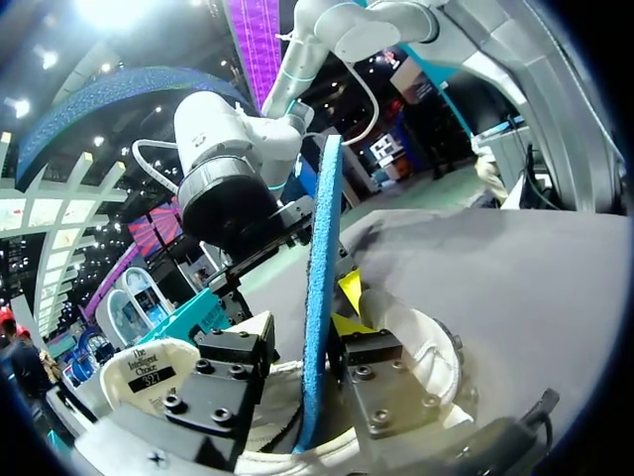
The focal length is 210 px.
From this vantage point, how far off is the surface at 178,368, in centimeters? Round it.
10 cm
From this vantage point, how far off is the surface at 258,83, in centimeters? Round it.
394 cm
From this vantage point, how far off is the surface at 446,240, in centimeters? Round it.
30 cm
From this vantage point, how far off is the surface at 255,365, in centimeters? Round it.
7 cm
